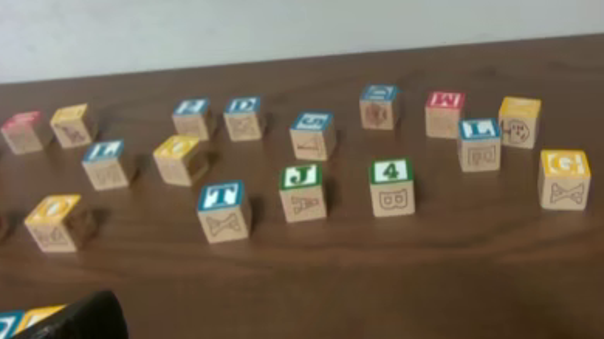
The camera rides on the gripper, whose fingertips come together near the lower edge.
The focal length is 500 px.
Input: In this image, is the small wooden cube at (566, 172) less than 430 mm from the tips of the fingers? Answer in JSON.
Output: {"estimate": true}
